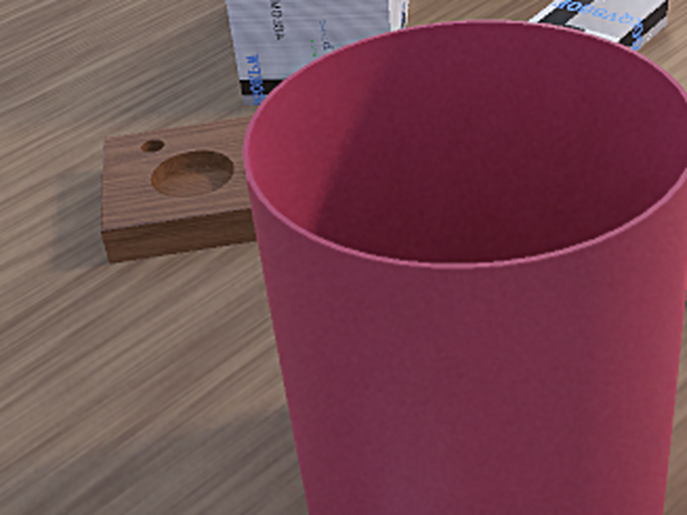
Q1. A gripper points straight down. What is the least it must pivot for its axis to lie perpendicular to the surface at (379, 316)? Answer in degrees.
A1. 90 deg

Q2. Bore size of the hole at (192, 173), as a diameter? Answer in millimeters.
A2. 43mm

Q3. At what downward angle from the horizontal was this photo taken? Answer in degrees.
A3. 37 deg

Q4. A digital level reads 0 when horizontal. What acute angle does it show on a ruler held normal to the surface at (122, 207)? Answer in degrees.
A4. 90 deg

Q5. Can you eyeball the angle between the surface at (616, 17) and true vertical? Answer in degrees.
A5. 90 deg

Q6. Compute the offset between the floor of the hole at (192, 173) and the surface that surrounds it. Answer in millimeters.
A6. 10mm

